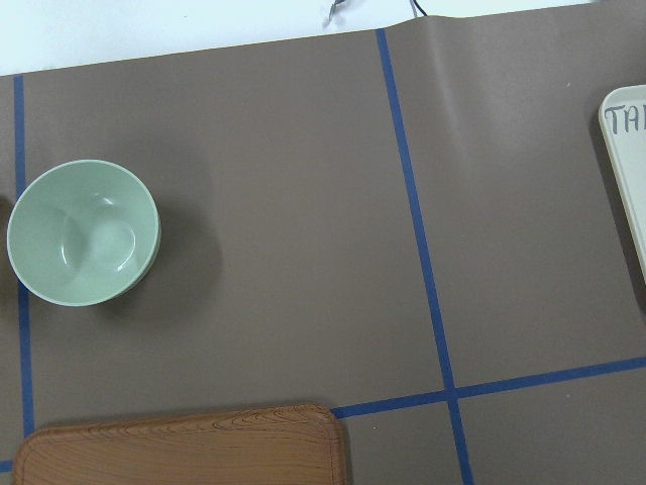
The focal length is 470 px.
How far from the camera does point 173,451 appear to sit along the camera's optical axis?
422 millimetres

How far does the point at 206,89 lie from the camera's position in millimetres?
509

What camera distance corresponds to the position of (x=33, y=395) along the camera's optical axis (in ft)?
1.451

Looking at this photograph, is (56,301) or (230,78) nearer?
(56,301)

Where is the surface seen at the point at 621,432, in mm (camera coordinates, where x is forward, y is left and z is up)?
(446, -284, -179)

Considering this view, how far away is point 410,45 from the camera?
0.519 m

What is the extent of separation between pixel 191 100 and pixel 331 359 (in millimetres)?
310

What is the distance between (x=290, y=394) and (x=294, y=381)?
1.3cm

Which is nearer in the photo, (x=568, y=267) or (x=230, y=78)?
(x=568, y=267)

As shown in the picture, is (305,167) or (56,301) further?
(305,167)

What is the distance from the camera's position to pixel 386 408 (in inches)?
17.59

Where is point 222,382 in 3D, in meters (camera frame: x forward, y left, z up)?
(0.448, 0.096, -0.131)

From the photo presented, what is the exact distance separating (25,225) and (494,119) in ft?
1.566

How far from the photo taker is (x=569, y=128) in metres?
0.507

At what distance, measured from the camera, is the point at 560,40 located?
52.9cm

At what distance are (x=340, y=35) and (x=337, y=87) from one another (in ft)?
0.212

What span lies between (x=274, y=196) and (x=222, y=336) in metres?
0.150

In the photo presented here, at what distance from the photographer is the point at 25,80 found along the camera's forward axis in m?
0.508

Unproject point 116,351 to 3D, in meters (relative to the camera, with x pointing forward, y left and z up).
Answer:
(0.452, 0.199, -0.102)

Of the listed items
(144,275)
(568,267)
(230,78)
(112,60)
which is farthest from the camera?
(112,60)

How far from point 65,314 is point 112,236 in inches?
3.45

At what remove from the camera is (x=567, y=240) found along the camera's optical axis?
482 mm

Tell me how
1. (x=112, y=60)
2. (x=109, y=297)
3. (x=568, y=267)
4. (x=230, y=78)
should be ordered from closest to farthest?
(x=109, y=297) → (x=568, y=267) → (x=230, y=78) → (x=112, y=60)
